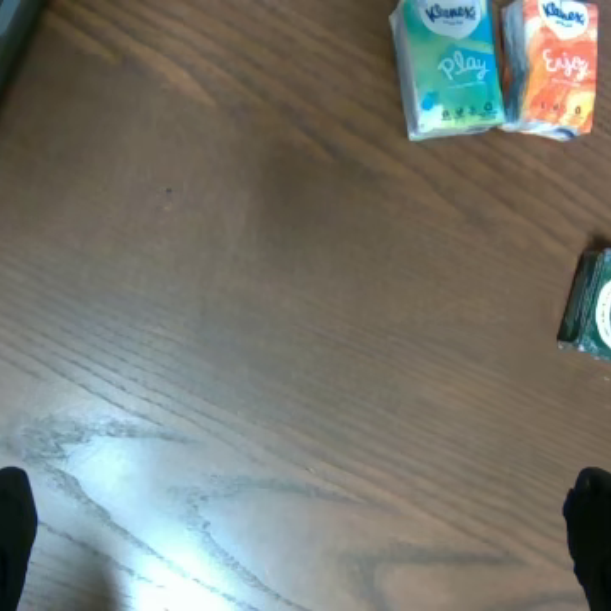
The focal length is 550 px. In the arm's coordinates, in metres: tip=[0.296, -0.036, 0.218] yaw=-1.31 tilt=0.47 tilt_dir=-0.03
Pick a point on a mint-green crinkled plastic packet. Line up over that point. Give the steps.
Mint-green crinkled plastic packet: pixel (452, 99)
Where the gripper would land: (236, 359)
Offset right in the picture ~ 0.114 m
Offset up in the picture ~ 0.147 m
Picture right, in the arm's axes = (cos(yaw), sin(yaw)) = (cos(-1.31), sin(-1.31)) = (0.258, -0.966)
Picture up, in the arm's axes = (-sin(yaw), cos(yaw)) = (0.966, 0.258)
Move = offset right * picture right + offset up * picture up = 0.114 * (0.258, -0.966) + 0.147 * (0.966, 0.258) = (0.171, -0.072) m
Target = tip + move = (0.296, -0.036) + (0.171, -0.072) = (0.467, -0.108) m
Distance to move = sqrt(0.171**2 + (-0.072)**2) = 0.186 m
Lined up to begin with (within 0.02 m)? 0.186 >= 0.02, so no
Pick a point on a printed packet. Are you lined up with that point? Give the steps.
Printed packet: pixel (550, 26)
Where the gripper would land: (236, 359)
Offset right in the picture ~ 0.168 m
Offset up in the picture ~ 0.189 m
Picture right, in the arm's axes = (cos(yaw), sin(yaw)) = (cos(-1.31), sin(-1.31)) = (0.258, -0.966)
Picture up, in the arm's axes = (-sin(yaw), cos(yaw)) = (0.966, 0.258)
Move = offset right * picture right + offset up * picture up = 0.168 * (0.258, -0.966) + 0.189 * (0.966, 0.258) = (0.226, -0.114) m
Target = tip + move = (0.296, -0.036) + (0.226, -0.114) = (0.522, -0.150) m
Distance to move = sqrt(0.226**2 + (-0.114)**2) = 0.253 m
Lined up (within 0.02 m)? 0.253 >= 0.02, so no
